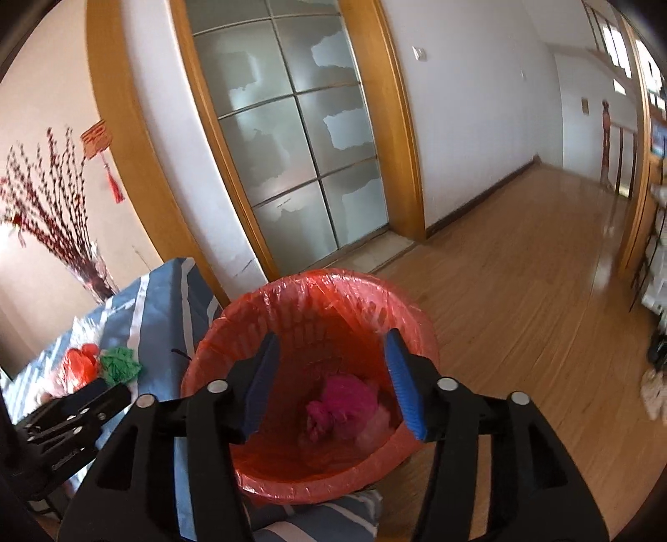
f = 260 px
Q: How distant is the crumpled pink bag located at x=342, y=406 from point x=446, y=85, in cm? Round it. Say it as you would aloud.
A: One hundred eighty centimetres.
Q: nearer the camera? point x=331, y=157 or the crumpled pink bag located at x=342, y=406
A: The crumpled pink bag located at x=342, y=406.
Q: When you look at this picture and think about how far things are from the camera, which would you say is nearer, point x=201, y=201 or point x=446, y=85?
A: Point x=201, y=201.
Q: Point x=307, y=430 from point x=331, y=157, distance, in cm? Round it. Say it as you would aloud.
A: One hundred thirty-seven centimetres.
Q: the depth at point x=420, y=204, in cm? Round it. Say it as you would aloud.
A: One hundred forty-nine centimetres.
